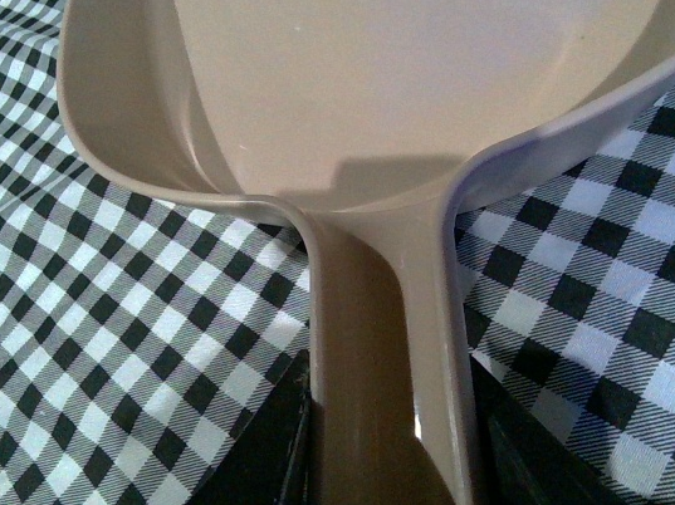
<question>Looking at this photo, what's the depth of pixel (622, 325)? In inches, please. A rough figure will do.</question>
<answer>around 5 in</answer>
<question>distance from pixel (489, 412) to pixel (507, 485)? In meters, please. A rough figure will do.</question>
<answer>around 0.01 m</answer>
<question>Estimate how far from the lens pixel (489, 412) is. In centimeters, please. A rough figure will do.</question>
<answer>around 8 cm</answer>
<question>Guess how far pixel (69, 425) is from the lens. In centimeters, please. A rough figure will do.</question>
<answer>around 19 cm</answer>
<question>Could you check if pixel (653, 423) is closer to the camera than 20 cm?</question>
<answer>yes</answer>
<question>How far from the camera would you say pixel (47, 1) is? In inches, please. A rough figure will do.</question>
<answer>around 13 in</answer>
